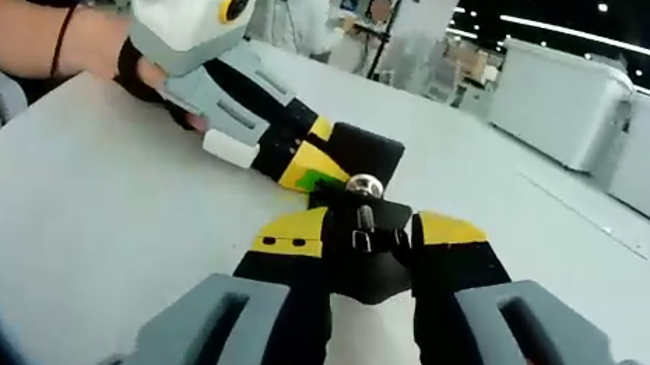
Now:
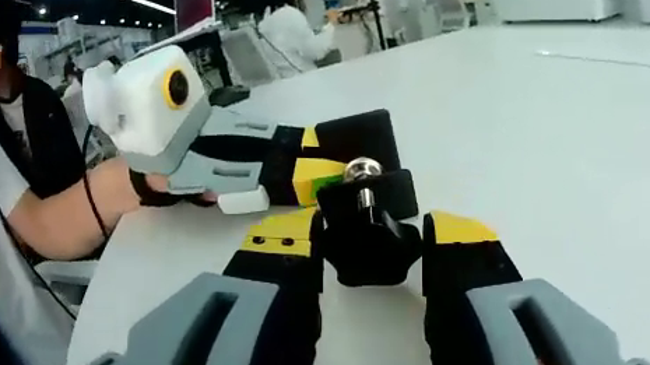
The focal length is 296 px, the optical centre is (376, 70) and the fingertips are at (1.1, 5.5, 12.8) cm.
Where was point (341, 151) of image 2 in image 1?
[347, 158]
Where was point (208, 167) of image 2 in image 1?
[215, 95]
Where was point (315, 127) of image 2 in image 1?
[335, 123]
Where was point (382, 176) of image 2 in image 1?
[380, 201]
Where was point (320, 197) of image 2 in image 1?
[321, 194]
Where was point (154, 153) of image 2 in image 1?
[176, 47]
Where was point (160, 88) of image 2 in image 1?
out of view
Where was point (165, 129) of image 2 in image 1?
[201, 33]
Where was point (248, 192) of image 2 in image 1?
[242, 144]
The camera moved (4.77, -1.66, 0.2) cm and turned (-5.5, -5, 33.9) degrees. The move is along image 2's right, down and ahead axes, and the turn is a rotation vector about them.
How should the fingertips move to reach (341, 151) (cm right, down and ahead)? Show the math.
Match in image 1: (347, 158)
Lens distortion: small
Without the rotation = (347, 158) rotated by (5.5, 5, -33.9) degrees = (417, 123)
Disparity in x = 417 - 341 = 76 px
Pixels from centre = 417 - 376 = 41 px
Depth = (focal length · move right - pixels from centre · move ahead) / disparity = (296 · 4.77 - 41 · 0.2) / 76 = (1411.92 - 8.2) / 76 = 1403.72 / 76 = 18.5 cm
Right of the camera ≈ -2.2 cm
Down from the camera ≈ 5.2 cm
From the fingertips = (right, down, depth) - fingertips = (-2.2, 5.2, 18.5) - (1.1, 5.5, 12.8) = (-3.3, -0.3, 5.7) cm
Would the fingertips close on that exact spot? no
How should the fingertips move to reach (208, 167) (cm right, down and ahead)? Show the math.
Match in image 1: (215, 95)
Lens distortion: too large to triangulate
Estimated depth ≈ 15.9 cm
Right of the camera ≈ -10.7 cm
Down from the camera ≈ 6.2 cm
From the fingertips = (right, down, depth) - fingertips = (-10.7, 6.2, 15.9) - (1.1, 5.5, 12.8) = (-11.8, 0.7, 3.1) cm
Would the fingertips close on that exact spot? no
